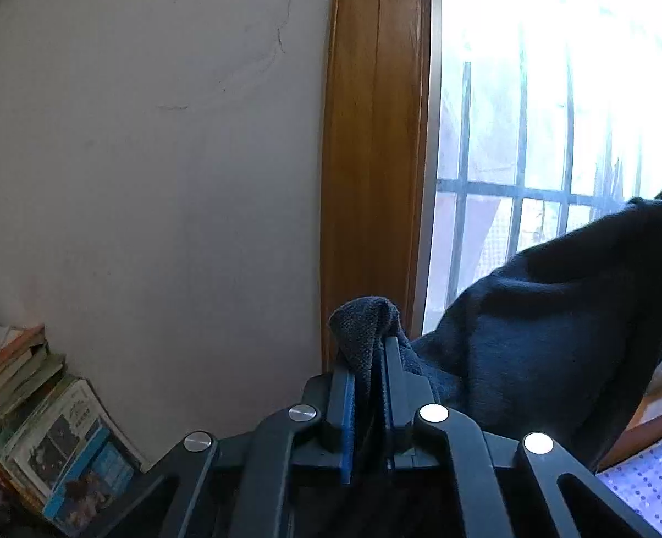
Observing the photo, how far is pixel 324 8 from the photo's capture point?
28.1 cm

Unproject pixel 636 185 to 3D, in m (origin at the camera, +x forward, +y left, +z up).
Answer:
(0.518, -0.688, 0.189)

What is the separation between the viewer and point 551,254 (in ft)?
0.532

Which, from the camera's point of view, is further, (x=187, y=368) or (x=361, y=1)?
(x=187, y=368)

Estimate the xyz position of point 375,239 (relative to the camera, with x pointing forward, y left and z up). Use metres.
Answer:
(0.335, -0.044, 0.030)

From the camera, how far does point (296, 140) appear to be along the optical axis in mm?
327

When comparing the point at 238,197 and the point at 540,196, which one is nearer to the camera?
the point at 238,197

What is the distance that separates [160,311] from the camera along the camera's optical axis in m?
0.387

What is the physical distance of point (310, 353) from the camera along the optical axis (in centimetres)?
40.1

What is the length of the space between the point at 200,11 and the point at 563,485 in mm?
452

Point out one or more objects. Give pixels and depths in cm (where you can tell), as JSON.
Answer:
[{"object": "dark blue garment", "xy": [547, 329]}, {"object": "white wall", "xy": [151, 164], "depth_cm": 33.3}]

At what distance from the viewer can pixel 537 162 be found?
0.517m

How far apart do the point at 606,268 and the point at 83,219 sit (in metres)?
0.516

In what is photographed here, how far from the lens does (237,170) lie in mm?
338

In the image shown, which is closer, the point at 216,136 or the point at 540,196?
the point at 216,136

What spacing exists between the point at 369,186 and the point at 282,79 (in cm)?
14.6

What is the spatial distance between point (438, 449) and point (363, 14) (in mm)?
358

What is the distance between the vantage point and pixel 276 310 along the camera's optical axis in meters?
0.386
